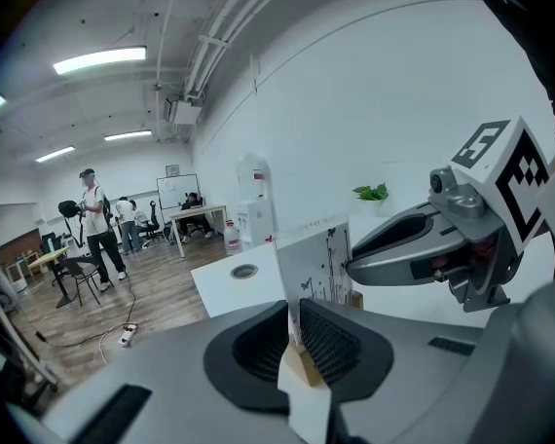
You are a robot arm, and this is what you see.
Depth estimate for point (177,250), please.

2.501 m

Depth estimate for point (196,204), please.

3.418 m

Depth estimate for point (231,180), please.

2.156 m

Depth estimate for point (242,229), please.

1.499 m

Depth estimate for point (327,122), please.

0.870 m

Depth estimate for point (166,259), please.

2.151 m

